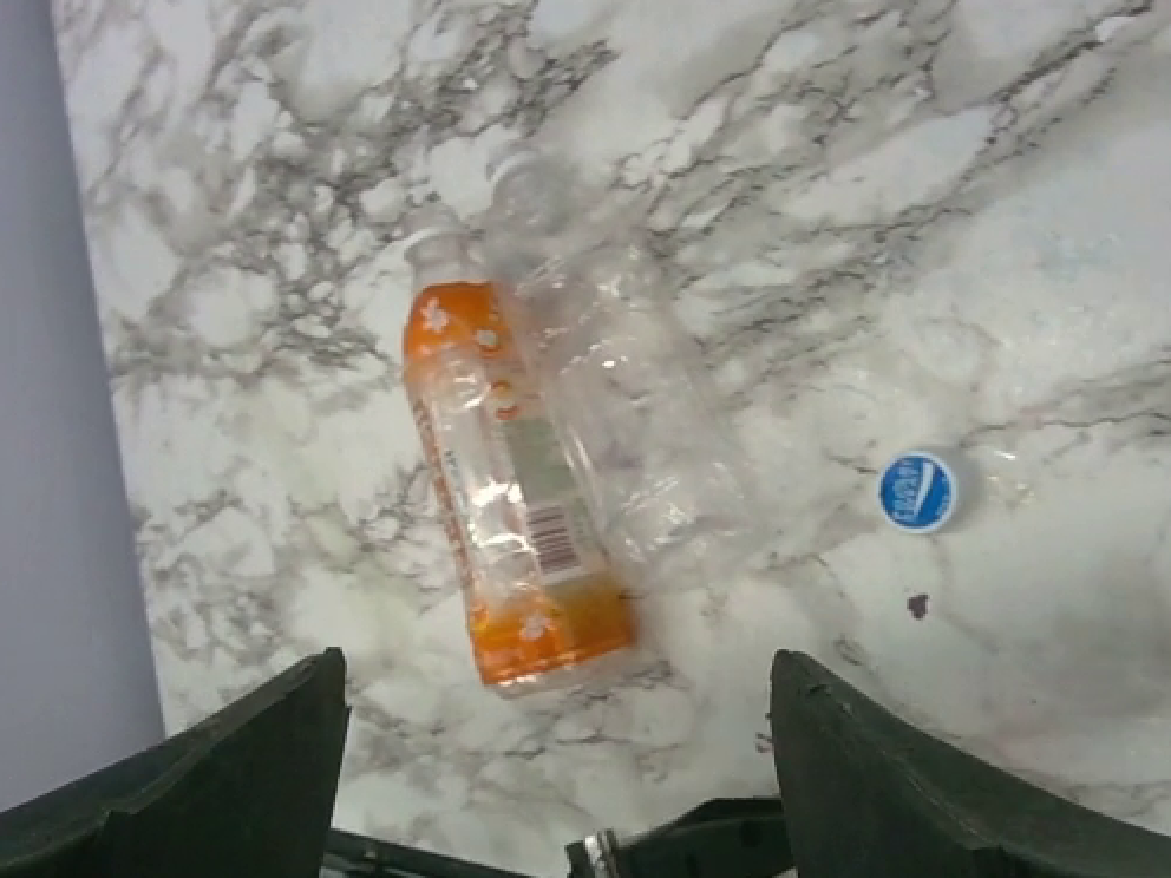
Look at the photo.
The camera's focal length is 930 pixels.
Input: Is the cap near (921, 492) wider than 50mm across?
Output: nope
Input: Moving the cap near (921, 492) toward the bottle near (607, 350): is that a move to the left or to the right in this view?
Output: left
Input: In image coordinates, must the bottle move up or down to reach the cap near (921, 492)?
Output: down
